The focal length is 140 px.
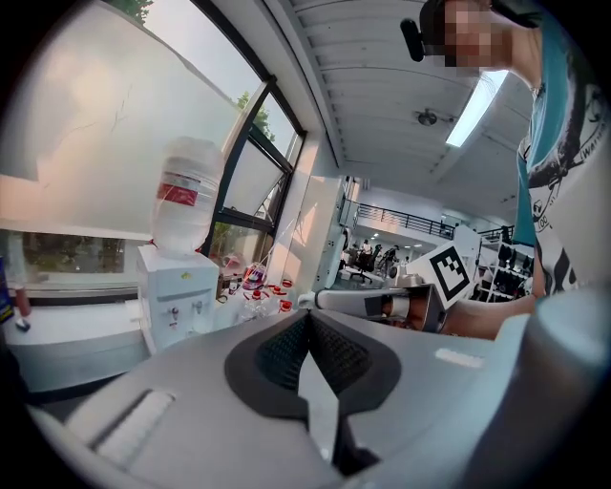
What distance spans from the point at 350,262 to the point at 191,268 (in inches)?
175.53

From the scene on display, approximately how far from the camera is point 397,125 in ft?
4.681

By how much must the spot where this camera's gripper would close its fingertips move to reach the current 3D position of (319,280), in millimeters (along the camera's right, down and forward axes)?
(146, 416, 1647)

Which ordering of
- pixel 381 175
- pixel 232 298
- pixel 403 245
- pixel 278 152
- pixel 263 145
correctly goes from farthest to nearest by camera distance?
pixel 403 245 > pixel 381 175 > pixel 278 152 > pixel 263 145 > pixel 232 298

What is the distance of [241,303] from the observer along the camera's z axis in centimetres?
111.0

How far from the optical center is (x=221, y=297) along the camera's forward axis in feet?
3.445

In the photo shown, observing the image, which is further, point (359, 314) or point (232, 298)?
point (232, 298)

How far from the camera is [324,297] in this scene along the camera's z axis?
0.523 ft

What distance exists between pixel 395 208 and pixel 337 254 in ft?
16.340

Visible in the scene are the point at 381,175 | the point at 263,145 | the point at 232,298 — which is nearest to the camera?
the point at 232,298

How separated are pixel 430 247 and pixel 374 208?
10.280ft

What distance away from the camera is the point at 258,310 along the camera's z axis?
1.100 m

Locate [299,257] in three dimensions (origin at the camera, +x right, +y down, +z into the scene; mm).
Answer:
(-90, 175, 1695)

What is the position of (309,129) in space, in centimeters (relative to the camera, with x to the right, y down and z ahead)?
(4.0, -160.7, 174.2)

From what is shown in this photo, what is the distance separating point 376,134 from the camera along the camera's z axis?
1734 millimetres

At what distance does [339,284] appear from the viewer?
302.5cm

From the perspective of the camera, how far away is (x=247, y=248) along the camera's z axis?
5.976 feet

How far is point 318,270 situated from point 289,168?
1.328 meters

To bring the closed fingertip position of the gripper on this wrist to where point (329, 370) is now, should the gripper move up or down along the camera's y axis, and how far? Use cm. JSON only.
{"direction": "down", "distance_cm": 3.3}

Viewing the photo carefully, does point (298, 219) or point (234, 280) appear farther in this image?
point (298, 219)

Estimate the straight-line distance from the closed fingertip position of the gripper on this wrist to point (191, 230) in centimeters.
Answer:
55.9

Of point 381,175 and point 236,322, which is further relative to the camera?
point 381,175

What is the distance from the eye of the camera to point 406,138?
5.218 ft

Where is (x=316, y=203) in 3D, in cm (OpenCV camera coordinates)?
(11.2, -45.7, 166.6)

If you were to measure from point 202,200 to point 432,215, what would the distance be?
7904 millimetres

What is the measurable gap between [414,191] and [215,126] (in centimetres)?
382.8

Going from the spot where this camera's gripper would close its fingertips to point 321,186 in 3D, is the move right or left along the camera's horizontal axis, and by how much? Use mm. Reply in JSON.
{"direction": "right", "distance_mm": 163}
